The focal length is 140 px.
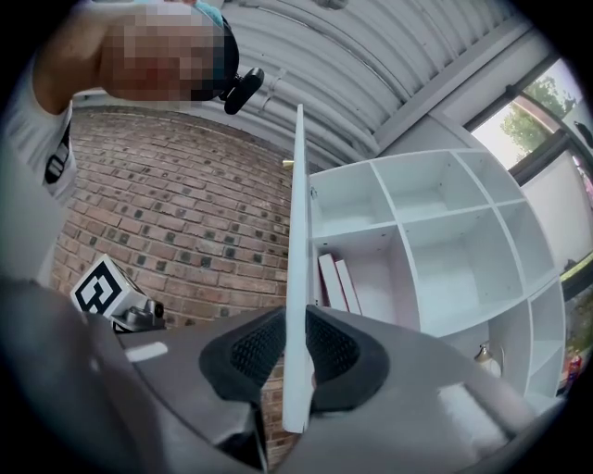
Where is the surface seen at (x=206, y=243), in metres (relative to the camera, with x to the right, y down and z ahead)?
(-0.376, 0.032, 0.515)

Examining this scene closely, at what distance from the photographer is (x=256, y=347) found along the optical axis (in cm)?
6.9

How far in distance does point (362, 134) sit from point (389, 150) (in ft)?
1.587

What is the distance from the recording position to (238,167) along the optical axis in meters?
0.763

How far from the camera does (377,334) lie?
0.058m

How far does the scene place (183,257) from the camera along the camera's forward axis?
1.467 ft

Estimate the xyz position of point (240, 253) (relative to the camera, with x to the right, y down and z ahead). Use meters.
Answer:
(-0.246, 0.078, 0.574)

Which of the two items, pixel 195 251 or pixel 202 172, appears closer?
pixel 195 251

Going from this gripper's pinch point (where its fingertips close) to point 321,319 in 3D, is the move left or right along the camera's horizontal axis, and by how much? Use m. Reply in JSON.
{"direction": "right", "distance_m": 0.023}

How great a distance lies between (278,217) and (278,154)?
2.012ft

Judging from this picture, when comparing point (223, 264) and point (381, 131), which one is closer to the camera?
point (223, 264)

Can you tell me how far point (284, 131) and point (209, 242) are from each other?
0.992m

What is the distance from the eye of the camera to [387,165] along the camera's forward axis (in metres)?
0.515

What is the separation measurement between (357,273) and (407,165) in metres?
0.537

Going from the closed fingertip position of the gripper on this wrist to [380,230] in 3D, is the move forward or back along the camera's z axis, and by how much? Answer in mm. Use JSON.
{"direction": "forward", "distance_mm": 282}

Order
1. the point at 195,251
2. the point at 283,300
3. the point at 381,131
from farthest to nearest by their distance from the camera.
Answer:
1. the point at 381,131
2. the point at 283,300
3. the point at 195,251

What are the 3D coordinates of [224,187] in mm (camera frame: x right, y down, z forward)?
(-381, -249, 660)

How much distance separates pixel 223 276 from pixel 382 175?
2.678 ft

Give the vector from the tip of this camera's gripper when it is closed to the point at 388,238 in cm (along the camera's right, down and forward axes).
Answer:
(32.0, -4.2, 32.5)

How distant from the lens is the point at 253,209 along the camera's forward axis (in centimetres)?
69.4

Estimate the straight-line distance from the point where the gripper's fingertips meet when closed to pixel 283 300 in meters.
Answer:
0.532

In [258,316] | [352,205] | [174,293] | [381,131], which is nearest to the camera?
[258,316]

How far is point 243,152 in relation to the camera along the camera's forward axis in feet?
2.740

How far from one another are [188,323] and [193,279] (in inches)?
6.39

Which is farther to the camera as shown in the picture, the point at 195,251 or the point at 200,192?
the point at 200,192

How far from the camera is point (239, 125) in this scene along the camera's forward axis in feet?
2.998

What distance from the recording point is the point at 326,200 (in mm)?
705
